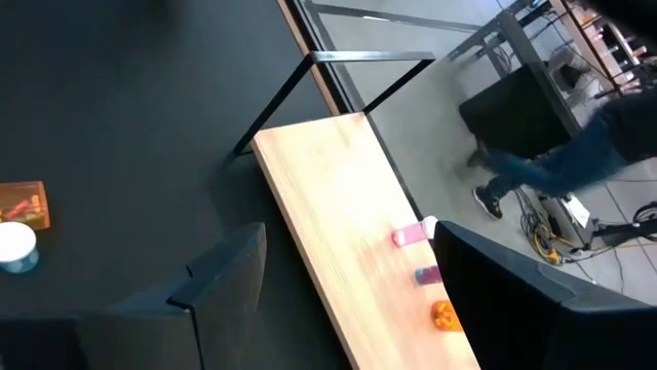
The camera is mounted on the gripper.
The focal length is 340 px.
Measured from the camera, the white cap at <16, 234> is 9 inches away.
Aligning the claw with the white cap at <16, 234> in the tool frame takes 9 inches to the left and 2 inches down.
